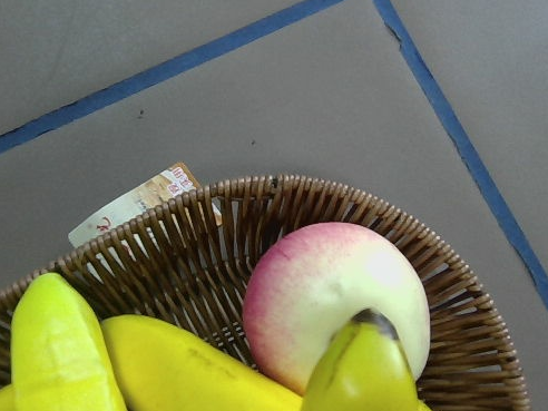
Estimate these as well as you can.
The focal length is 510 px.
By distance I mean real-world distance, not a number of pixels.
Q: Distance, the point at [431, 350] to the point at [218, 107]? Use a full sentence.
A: The 3D distance between the point at [431, 350] and the point at [218, 107] comes to 173 millimetres.
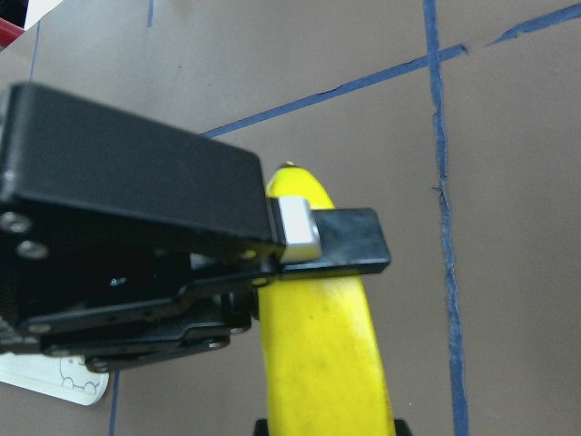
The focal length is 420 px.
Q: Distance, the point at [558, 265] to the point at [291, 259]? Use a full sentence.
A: The 3D distance between the point at [558, 265] and the point at [291, 259] comes to 223 millimetres.
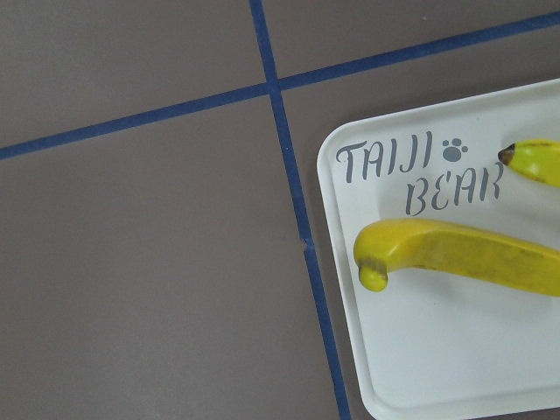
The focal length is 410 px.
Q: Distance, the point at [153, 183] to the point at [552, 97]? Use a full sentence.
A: The 3D distance between the point at [153, 183] and the point at [552, 97] comes to 335 millimetres.
